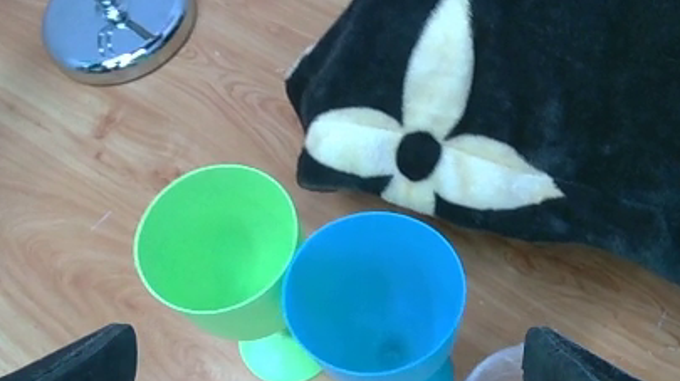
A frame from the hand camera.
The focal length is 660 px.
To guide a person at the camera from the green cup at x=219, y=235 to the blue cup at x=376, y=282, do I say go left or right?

right

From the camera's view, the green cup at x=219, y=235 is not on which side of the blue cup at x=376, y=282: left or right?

right

